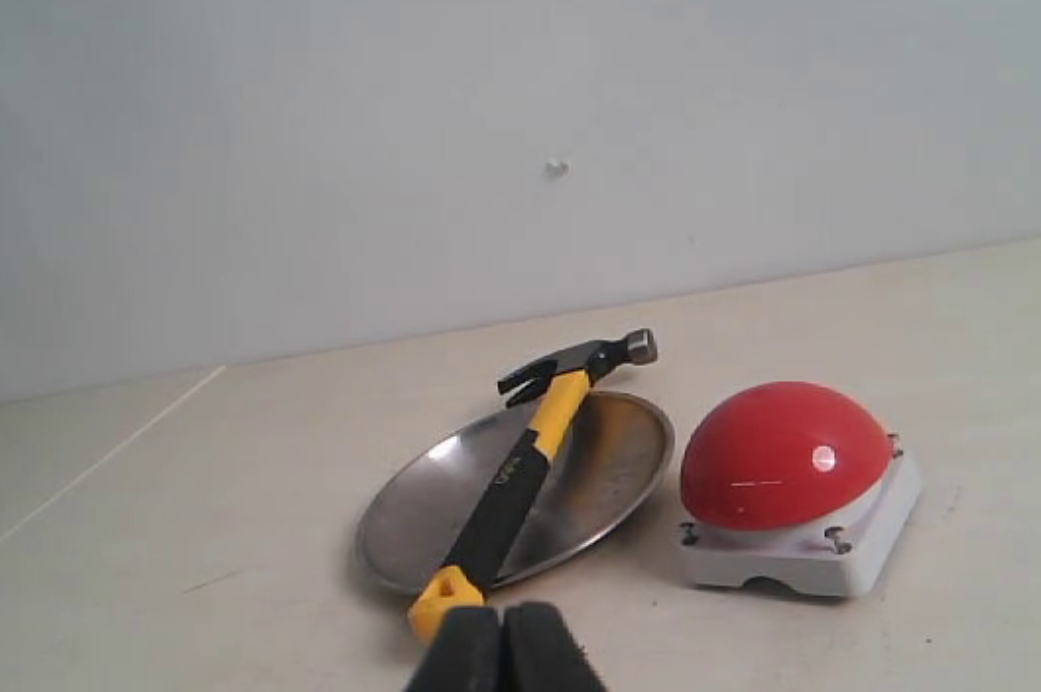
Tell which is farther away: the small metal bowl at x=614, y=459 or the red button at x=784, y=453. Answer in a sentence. For the small metal bowl at x=614, y=459 versus the red button at x=784, y=453, the deeper object is the small metal bowl.
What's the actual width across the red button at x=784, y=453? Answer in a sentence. A grasp on the red button at x=784, y=453 requires a jaw opening of about 0.086 metres.
